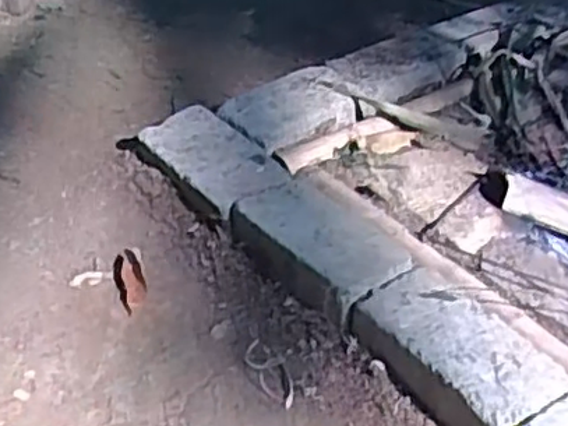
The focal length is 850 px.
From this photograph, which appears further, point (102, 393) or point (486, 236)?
point (486, 236)

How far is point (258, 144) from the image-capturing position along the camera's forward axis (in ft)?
3.68

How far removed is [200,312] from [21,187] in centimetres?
33.4

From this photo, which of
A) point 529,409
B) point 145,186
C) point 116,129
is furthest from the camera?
point 116,129

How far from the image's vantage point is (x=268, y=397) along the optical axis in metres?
0.87

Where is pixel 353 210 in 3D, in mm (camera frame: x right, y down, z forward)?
(84, -3, 1020)

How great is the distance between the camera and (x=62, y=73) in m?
1.37

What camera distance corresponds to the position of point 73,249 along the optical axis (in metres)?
1.02

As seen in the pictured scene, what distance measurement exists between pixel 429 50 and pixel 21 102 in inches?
25.20

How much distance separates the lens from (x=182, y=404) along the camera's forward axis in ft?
2.82

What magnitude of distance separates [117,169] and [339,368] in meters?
0.44

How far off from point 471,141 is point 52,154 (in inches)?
22.79

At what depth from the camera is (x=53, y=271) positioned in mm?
994

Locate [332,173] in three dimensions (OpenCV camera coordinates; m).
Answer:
(0.063, -0.051, 1.102)

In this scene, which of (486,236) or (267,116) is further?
(267,116)

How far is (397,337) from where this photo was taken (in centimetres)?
84.7

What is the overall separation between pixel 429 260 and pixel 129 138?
476 millimetres

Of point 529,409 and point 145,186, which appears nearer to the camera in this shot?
point 529,409

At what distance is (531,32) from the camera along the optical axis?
4.466ft

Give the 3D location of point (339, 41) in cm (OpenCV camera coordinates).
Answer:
(10.4, -32.1, 158.8)

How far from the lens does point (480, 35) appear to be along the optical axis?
136.6 cm

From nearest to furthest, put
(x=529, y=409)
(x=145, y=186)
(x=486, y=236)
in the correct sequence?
(x=529, y=409), (x=486, y=236), (x=145, y=186)

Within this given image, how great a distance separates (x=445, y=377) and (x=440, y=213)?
276mm
